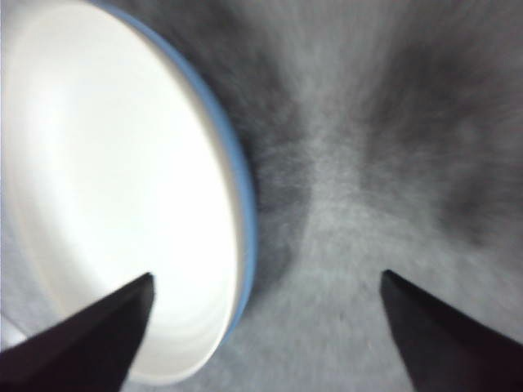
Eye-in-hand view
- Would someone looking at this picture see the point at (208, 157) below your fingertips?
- no
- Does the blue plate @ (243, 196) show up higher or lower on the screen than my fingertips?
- higher
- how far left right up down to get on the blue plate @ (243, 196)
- left 1.1 cm, up 1.7 cm
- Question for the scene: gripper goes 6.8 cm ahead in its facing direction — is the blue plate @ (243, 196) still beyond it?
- no
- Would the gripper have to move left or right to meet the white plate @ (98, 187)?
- left
